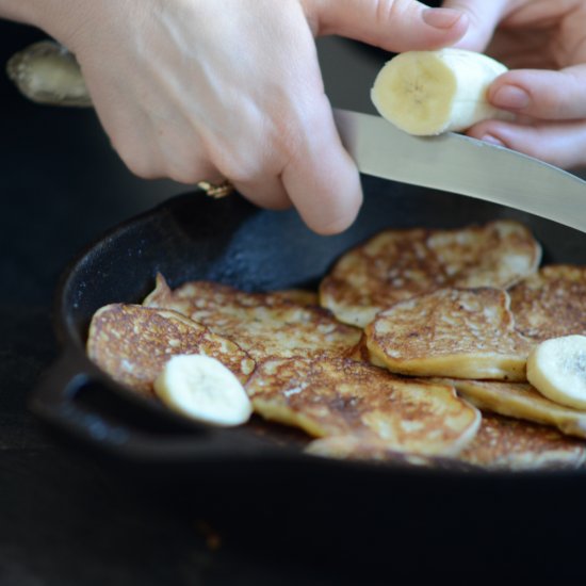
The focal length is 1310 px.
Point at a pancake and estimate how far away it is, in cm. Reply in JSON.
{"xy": [363, 405], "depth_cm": 47.0}
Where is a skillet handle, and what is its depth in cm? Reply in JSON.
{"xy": [131, 421], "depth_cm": 41.6}
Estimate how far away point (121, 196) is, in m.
0.692
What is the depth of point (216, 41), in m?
0.503
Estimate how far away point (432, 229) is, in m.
0.616
